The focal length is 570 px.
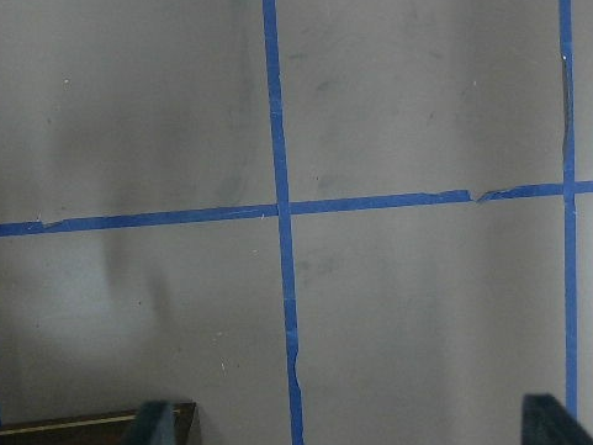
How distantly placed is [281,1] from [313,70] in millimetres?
58

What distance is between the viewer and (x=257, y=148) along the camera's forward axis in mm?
451

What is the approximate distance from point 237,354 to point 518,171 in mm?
274

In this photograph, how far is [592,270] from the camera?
19.00 inches

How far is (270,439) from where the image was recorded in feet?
1.588

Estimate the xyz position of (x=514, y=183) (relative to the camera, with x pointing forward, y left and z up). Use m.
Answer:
(0.468, -0.179, 0.032)

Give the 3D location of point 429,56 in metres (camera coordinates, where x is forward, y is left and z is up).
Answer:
(0.449, -0.106, 0.132)

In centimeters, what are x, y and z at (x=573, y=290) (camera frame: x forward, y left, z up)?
(48.4, -23.4, -5.7)

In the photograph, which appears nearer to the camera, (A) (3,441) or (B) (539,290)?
(A) (3,441)

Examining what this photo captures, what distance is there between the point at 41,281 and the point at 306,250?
0.211m

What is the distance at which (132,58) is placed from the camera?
435 millimetres

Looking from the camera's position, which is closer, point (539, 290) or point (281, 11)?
point (281, 11)

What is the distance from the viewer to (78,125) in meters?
0.439

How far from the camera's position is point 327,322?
474 mm

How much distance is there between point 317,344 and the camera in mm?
476

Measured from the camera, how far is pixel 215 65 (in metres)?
0.440

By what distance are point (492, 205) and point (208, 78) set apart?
0.250 metres

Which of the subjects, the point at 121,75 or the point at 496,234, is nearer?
the point at 121,75

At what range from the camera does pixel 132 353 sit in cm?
46.6

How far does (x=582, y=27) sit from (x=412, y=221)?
0.207 meters

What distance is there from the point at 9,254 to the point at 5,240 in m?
0.011
